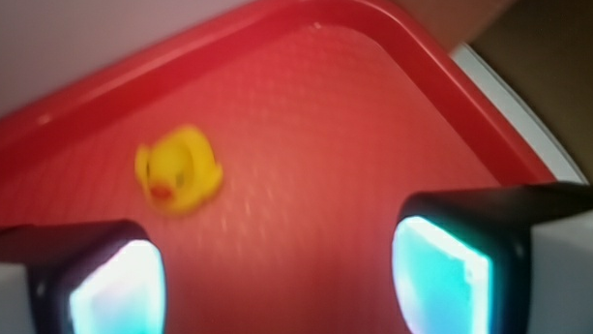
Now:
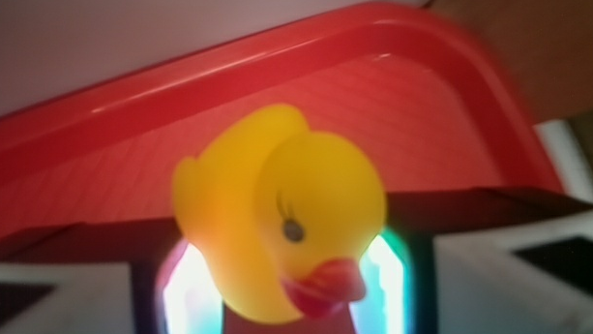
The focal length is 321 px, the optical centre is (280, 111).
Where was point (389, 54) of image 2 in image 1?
[319, 23]
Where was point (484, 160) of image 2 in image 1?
[415, 93]
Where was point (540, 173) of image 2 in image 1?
[461, 92]
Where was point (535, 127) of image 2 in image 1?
[449, 56]
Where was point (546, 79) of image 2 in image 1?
[446, 15]
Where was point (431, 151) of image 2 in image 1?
[370, 93]
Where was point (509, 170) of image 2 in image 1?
[437, 97]
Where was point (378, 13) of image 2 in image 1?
out of view
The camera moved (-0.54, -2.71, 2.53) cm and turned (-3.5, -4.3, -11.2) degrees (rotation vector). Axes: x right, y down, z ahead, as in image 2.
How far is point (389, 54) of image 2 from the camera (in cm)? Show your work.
In image 1: (319, 23)
Lens distortion: small
With the camera's turn undone = (319, 23) rotated by (3.5, 4.3, 11.2) degrees = (363, 12)
Parallax in y = 12 - 54 = -42 px
Pixels from centre = 12 - 111 = -99 px
Depth = (focal length * move down - pixels from centre * move ahead) / parallax = (321 * (-2.71) - (-99) * 2.53) / (-42) = (-869.91 - (-250.47)) / (-42) = -619.44 / (-42) = 14.7 cm
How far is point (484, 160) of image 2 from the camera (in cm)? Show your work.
In image 1: (415, 93)
Lens distortion: too large to triangulate
Depth by eye ~ 14.5 cm
